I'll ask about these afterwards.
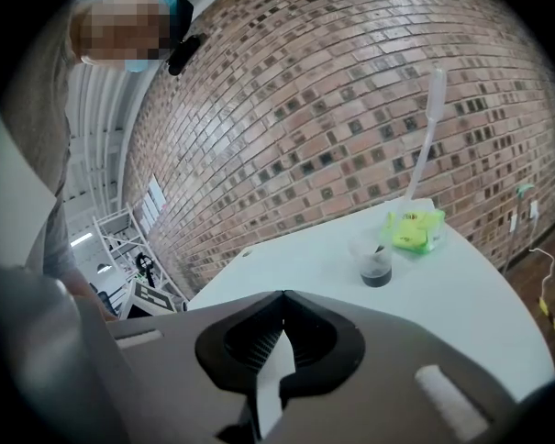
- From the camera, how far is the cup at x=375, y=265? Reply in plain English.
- Roughly 164 millimetres.
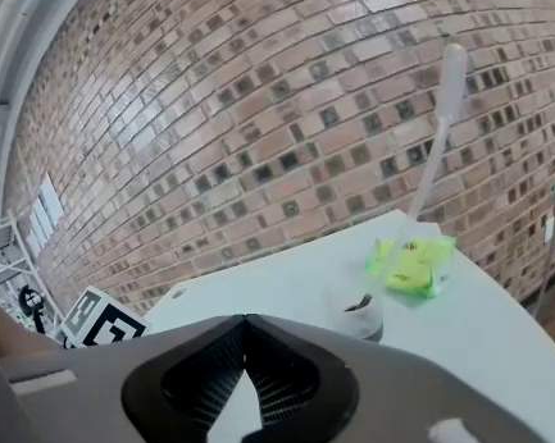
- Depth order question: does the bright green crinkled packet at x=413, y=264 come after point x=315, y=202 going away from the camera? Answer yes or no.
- no
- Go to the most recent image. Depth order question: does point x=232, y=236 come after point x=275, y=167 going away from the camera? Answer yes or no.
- yes
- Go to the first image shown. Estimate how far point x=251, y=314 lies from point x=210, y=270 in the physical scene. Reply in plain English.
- Somewhere around 1233 millimetres.
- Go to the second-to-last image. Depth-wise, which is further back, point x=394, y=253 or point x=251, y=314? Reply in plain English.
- Farther: point x=394, y=253
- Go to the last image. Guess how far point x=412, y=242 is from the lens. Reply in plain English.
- Approximately 250 millimetres.
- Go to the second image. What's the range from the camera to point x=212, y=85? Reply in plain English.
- 457 millimetres or so.
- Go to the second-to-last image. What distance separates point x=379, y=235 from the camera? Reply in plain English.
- I'd say 283 millimetres.
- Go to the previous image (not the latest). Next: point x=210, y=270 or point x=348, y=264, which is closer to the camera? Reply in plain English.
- Point x=348, y=264 is the nearer one.
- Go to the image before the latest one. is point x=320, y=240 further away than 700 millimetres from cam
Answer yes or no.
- no
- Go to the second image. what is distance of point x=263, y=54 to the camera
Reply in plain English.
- 419 millimetres.
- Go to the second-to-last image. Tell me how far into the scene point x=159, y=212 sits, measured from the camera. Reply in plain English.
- About 1138 millimetres from the camera.
